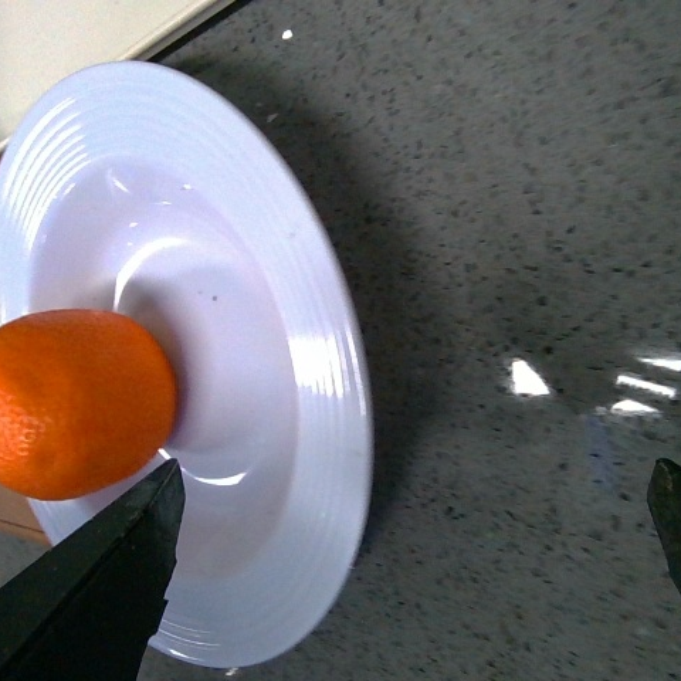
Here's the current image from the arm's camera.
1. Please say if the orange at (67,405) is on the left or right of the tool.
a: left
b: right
a: left
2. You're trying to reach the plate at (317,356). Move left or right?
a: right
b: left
b: left
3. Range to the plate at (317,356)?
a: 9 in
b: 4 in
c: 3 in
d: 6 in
d: 6 in
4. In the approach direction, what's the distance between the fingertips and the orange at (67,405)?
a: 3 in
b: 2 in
a: 3 in
